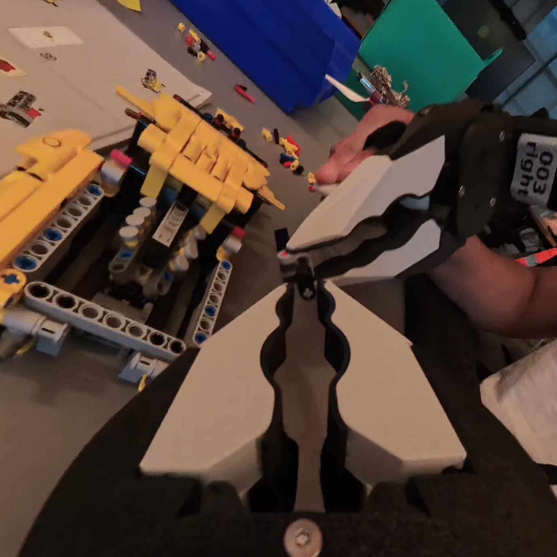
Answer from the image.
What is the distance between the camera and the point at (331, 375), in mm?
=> About 229 mm
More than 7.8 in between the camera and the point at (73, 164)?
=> No
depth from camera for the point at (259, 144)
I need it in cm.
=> About 37.7 cm
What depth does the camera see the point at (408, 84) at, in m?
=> About 1.226 m
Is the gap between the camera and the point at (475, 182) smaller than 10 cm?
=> No
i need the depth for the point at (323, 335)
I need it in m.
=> About 0.250 m
